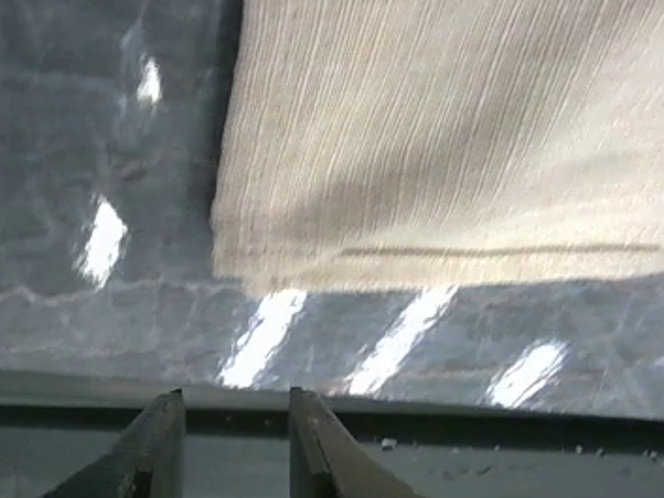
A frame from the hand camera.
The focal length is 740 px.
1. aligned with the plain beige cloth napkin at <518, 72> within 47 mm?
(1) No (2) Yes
1
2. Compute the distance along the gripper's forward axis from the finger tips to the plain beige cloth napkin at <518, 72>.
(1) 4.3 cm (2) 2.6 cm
1
